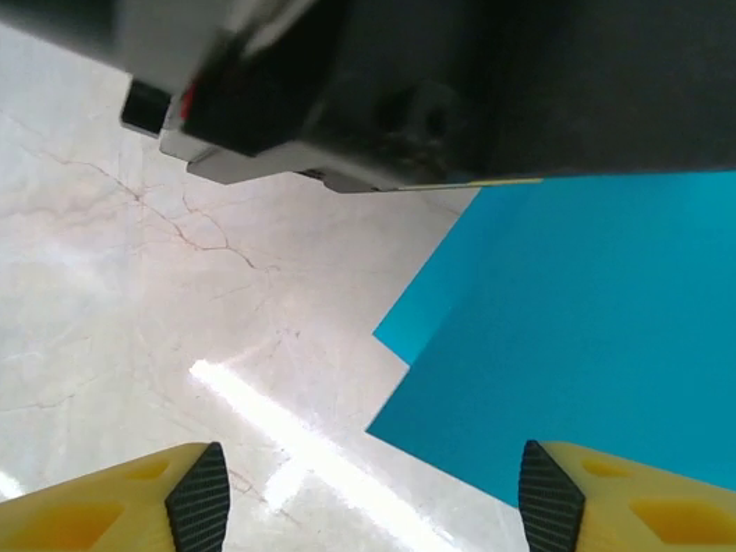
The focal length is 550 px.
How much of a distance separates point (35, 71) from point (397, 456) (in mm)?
196

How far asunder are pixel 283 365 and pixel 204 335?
0.030 meters

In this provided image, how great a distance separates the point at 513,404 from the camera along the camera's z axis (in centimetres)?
15.0

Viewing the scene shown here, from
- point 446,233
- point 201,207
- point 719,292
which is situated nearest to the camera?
point 719,292

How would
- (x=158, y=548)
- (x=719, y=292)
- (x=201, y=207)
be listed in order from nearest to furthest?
(x=158, y=548) → (x=719, y=292) → (x=201, y=207)

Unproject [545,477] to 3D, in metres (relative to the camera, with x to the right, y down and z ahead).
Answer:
(0.026, 0.030, 0.082)

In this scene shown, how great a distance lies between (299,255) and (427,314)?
0.147ft

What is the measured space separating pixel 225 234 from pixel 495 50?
0.450ft

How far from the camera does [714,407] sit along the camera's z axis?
13.7 cm

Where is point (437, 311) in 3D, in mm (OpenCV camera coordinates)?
(20, 10, 160)

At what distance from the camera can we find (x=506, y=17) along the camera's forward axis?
5.9cm

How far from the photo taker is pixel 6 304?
0.208 m

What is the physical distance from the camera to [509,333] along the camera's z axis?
0.152 m

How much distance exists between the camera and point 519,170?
2.28 inches

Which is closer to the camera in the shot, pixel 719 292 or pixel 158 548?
pixel 158 548

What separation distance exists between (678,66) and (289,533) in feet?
0.538

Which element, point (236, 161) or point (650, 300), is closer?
point (236, 161)

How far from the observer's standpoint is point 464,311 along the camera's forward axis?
0.509 ft

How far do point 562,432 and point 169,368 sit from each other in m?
0.126

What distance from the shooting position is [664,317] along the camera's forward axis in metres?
0.140

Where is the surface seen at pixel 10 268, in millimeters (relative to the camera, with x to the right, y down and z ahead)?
(-137, -3, 208)

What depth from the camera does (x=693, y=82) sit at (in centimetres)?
6.2

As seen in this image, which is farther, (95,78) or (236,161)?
(95,78)
